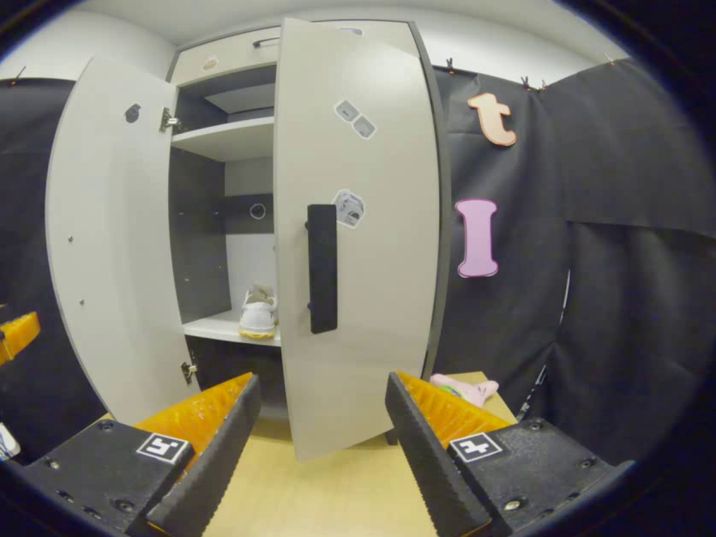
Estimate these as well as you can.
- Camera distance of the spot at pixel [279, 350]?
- It's 78.7 centimetres away.
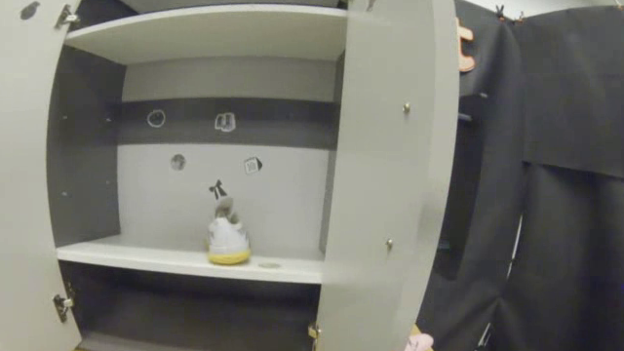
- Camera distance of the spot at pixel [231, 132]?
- It's 69.4 centimetres away.
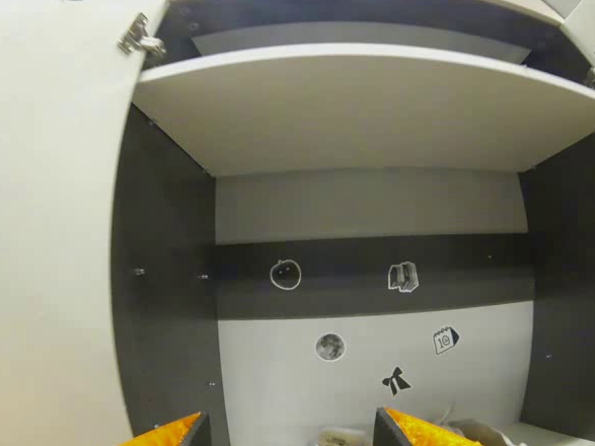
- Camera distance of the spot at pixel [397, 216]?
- It's 44.3 centimetres away.
